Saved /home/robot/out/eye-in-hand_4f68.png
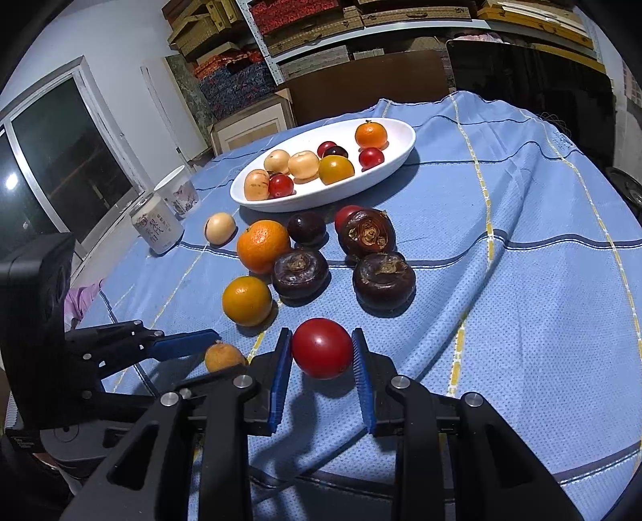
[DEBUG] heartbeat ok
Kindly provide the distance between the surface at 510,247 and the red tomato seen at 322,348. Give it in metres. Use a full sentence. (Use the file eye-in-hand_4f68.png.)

As the crow flies, the surface at 510,247 to the red tomato seen at 322,348 is 0.155 metres.

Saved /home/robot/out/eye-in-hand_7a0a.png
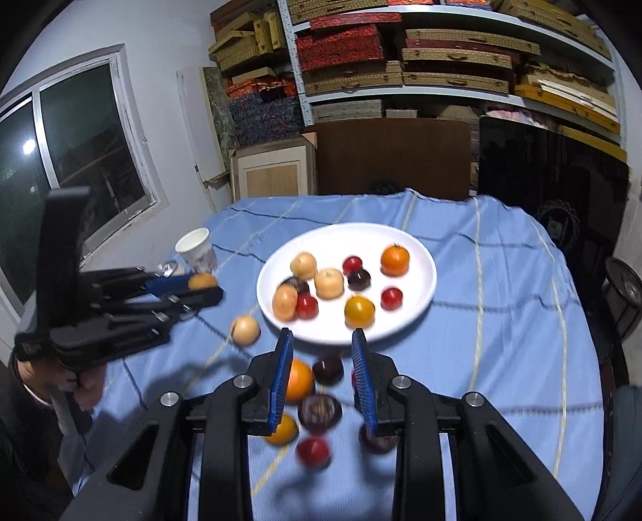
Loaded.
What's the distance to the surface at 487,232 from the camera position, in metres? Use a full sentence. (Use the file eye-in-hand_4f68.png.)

The distance between the camera and the surface at 487,232 comes out to 0.137 metres.

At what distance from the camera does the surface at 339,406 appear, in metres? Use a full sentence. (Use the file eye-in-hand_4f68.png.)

From where the picture was taken, the surface at 339,406 is about 0.121 metres away.

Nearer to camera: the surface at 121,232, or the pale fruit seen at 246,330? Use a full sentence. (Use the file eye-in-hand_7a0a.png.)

In the comparison between the surface at 121,232 and the pale fruit seen at 246,330, the closer to the camera is the pale fruit seen at 246,330.

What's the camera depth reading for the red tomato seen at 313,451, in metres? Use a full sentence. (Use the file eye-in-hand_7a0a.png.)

The distance from the camera to the red tomato seen at 313,451 is 0.174 metres.

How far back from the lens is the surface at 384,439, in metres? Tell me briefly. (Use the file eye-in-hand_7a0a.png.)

The surface at 384,439 sits 0.177 metres from the camera.

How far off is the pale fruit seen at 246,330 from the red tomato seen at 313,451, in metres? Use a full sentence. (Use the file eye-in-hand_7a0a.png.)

The real-world distance between the red tomato seen at 313,451 and the pale fruit seen at 246,330 is approximately 0.175 metres.

